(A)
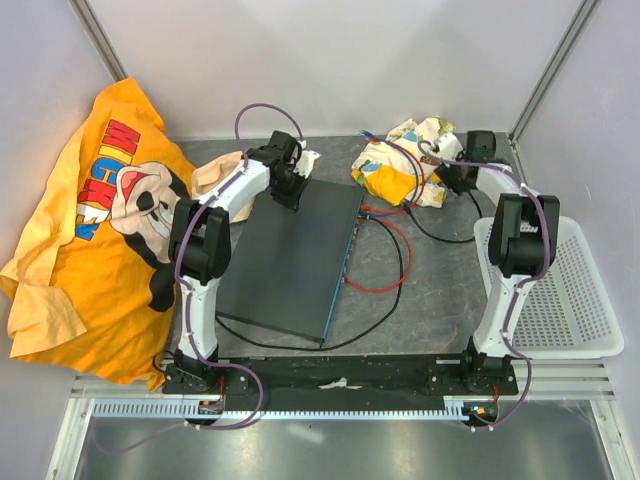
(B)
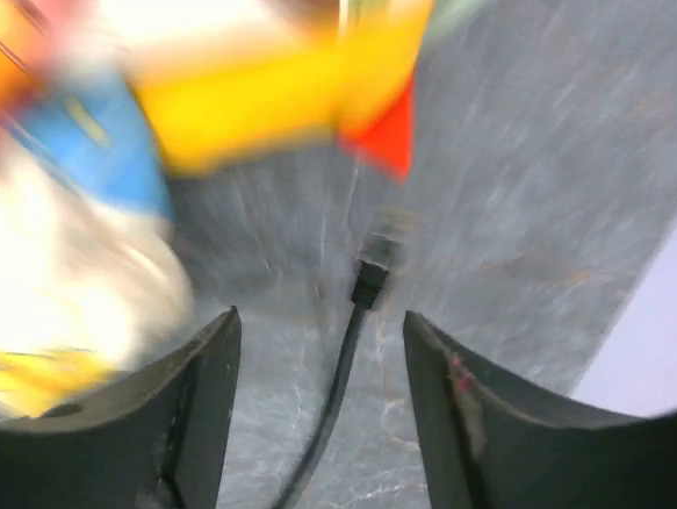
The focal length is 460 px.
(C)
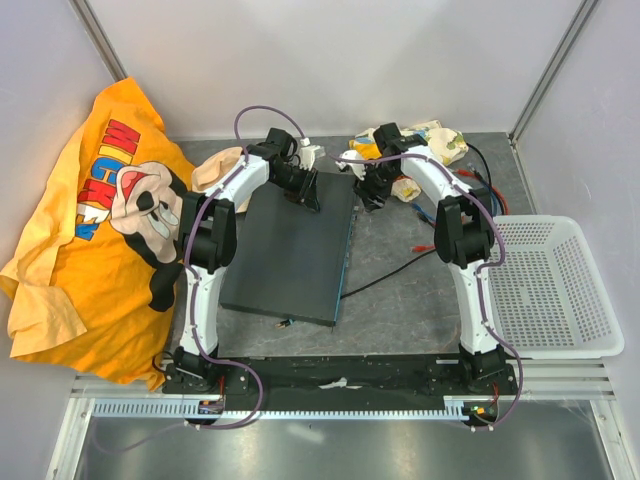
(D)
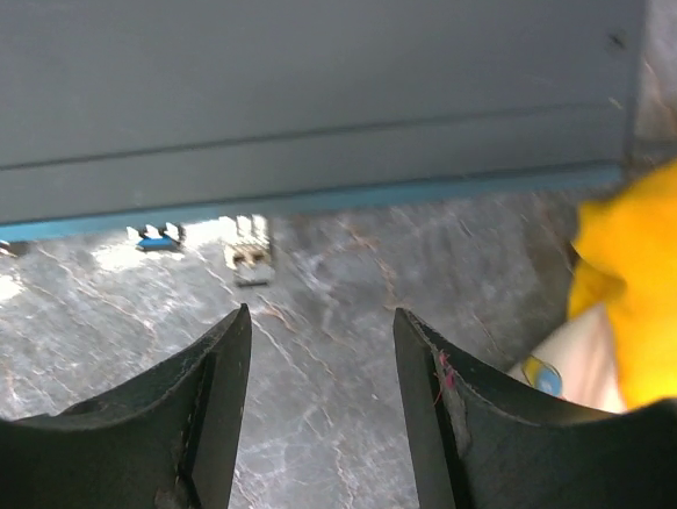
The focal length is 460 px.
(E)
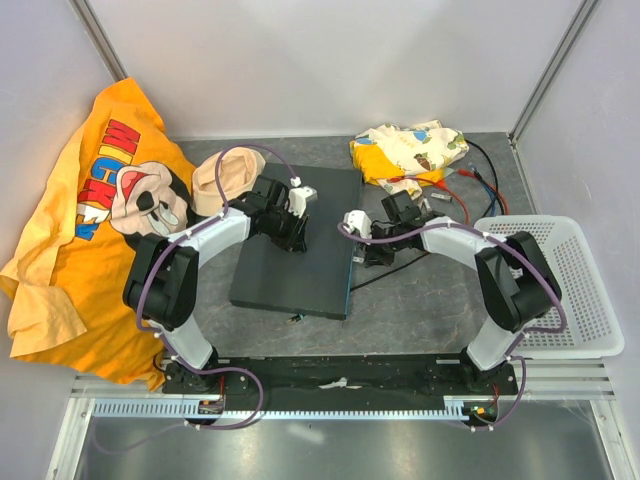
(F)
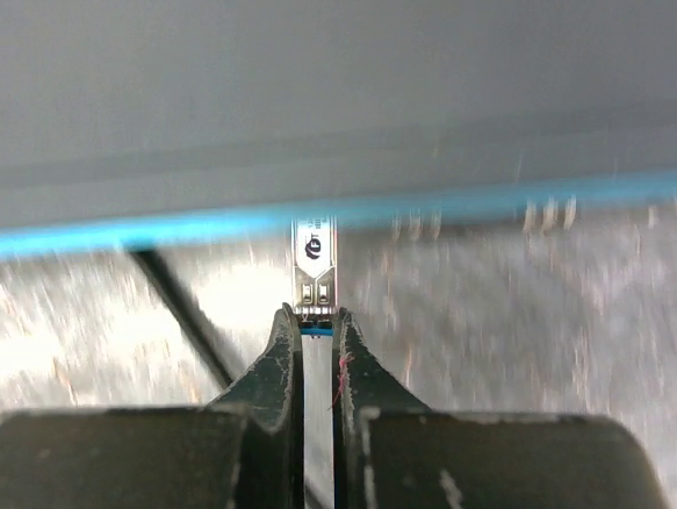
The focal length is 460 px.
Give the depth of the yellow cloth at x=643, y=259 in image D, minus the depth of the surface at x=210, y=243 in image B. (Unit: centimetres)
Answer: -3 cm
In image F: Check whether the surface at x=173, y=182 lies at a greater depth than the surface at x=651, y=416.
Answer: no
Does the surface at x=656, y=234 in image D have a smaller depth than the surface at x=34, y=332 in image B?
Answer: no
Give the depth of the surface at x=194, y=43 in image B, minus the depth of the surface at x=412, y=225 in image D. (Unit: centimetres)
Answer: -6 cm
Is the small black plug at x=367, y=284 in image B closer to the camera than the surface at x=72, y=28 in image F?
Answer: no
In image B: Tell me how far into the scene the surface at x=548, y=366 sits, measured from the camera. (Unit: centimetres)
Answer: 26 cm
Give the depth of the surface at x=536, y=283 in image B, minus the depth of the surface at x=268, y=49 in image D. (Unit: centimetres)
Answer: 13 cm
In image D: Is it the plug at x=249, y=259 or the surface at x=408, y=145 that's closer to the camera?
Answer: the surface at x=408, y=145
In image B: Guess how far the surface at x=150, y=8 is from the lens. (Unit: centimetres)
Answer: 11 cm
